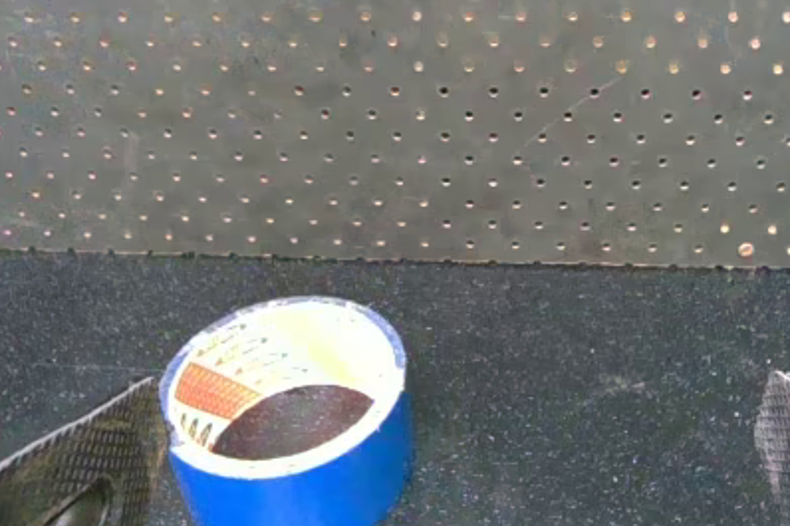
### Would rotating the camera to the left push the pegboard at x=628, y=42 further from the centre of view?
yes

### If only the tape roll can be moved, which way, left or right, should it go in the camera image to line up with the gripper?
right

